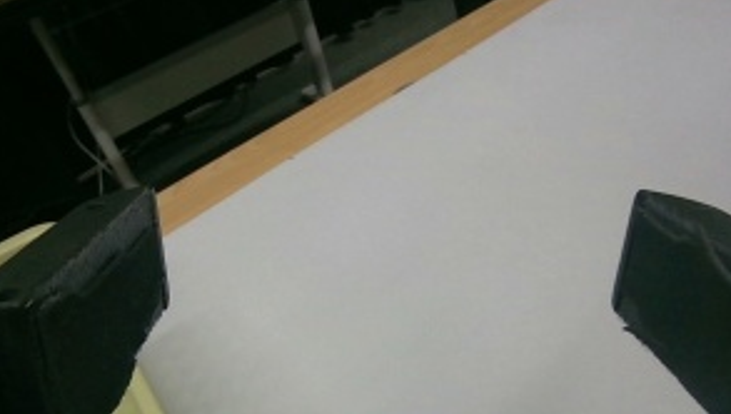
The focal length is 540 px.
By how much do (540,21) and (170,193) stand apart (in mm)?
382

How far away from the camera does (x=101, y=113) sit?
1.580m

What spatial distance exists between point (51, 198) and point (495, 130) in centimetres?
167.5

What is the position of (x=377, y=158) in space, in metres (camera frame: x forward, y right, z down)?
(0.403, 0.009, -0.035)

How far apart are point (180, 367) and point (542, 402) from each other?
18.2 cm

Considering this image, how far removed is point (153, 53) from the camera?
5.550ft

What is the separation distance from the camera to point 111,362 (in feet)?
0.253

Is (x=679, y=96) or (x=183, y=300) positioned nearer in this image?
(x=183, y=300)

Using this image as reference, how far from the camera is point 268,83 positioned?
7.516 feet

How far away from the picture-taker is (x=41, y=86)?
4.921 feet

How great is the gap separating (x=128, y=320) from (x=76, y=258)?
16 mm

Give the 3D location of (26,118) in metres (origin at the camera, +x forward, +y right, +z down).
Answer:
(1.523, -0.965, -0.251)

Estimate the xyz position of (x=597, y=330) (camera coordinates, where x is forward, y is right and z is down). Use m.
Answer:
(0.246, 0.106, 0.057)

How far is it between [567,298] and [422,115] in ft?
0.708

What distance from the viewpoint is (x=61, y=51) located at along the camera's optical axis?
1.464 meters

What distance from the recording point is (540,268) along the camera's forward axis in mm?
284

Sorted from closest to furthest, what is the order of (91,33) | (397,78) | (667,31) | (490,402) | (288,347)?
(490,402), (288,347), (667,31), (397,78), (91,33)

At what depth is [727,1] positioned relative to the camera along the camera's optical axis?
47.9 centimetres

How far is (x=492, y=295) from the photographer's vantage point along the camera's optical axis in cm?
27.6

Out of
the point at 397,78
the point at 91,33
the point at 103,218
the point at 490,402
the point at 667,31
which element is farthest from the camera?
the point at 91,33

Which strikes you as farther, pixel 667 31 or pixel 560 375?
pixel 667 31

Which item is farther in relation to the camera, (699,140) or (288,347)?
(699,140)

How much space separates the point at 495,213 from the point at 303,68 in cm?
211.6
